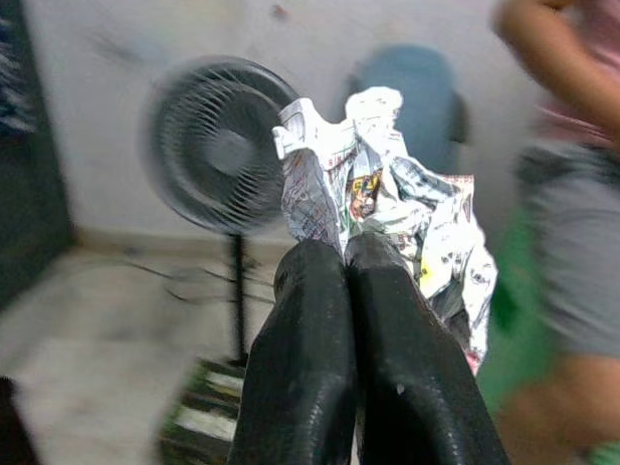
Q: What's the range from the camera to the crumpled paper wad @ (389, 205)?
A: ~0.117 m
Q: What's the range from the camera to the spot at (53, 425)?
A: ~0.902 m
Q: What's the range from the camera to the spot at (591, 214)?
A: ~0.615 m
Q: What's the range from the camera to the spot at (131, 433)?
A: ~0.906 m
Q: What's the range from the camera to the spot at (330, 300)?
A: ~0.067 m
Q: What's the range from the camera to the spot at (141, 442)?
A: ~0.892 m
